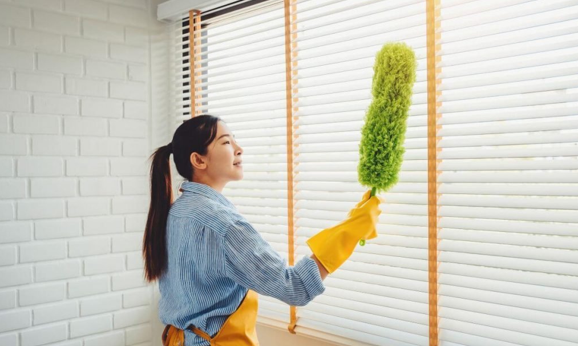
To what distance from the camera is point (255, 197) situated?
91.2 inches

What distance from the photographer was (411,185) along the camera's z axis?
1.71 metres

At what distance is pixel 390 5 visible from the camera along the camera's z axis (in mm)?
1773

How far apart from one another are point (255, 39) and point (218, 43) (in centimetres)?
34

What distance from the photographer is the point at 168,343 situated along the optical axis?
166cm

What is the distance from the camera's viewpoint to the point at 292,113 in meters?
2.11

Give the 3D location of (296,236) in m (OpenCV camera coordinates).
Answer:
(0.03, 0.27, 2.11)

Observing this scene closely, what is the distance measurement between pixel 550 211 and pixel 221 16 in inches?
72.3

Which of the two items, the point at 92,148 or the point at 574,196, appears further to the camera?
the point at 92,148

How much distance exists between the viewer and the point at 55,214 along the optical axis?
2373mm

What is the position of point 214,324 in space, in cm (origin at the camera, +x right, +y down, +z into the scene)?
(-23, 46, 150)

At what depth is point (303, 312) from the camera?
2.09m

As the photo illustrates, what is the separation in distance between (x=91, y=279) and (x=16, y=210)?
0.49 metres

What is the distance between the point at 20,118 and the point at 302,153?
1.31 m

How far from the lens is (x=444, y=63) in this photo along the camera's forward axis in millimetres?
1617

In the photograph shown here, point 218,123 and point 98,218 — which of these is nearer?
point 218,123

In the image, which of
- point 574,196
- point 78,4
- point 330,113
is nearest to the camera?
point 574,196

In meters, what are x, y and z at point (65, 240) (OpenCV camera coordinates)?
(-1.09, 0.33, 2.40)

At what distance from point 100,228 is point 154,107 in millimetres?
732

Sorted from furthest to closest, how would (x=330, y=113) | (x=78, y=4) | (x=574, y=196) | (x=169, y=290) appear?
(x=78, y=4) > (x=330, y=113) > (x=169, y=290) > (x=574, y=196)

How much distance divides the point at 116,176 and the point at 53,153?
338 mm

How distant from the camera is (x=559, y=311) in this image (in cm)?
139

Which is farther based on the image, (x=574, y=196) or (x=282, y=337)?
(x=282, y=337)
